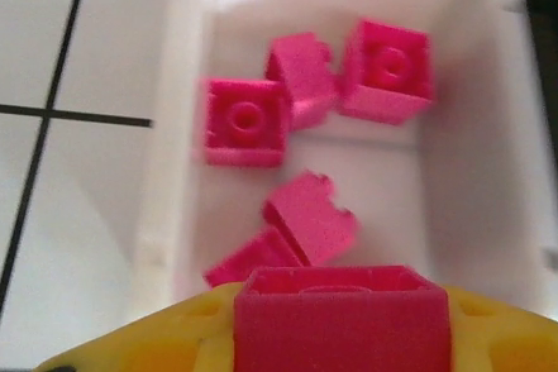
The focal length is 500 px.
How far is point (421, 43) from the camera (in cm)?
20.6
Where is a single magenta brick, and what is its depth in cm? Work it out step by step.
Pixel: (339, 338)
Endpoints: (234, 349), (451, 349)
Size in the image = 451 - 234 = 217 px
Real size ~ 2.6 cm
Distance from the camera = focal length * real size / size in the image = 500 * 2.6 / 217 = 6.0 cm
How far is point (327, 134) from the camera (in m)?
0.229
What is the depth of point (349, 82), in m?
0.203
